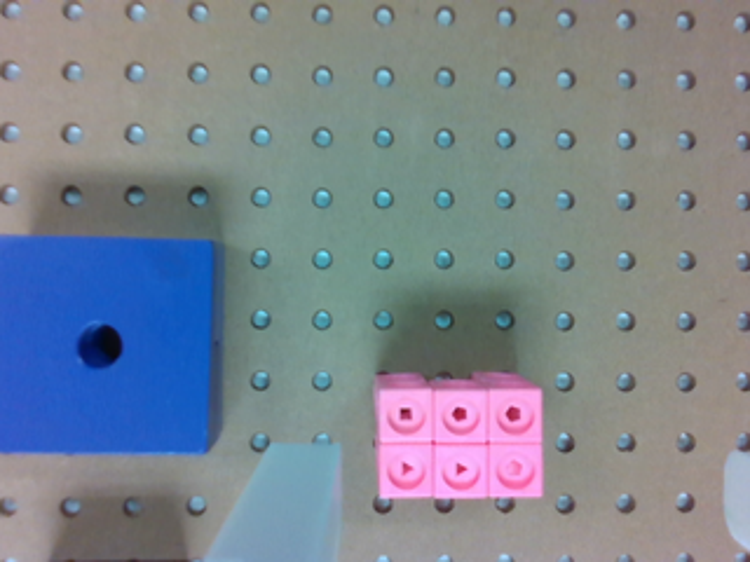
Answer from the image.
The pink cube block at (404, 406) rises 4.1 cm from the work surface.
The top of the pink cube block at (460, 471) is 4.0 cm above the work surface.
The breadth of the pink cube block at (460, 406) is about 1.9 cm.
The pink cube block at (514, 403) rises 4.1 cm from the work surface.
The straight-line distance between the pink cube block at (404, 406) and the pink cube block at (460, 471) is 3.1 cm.
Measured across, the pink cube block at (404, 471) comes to 2.0 cm.
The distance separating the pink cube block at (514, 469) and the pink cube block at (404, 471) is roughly 4.0 cm.
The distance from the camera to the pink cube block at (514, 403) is 26.2 cm.
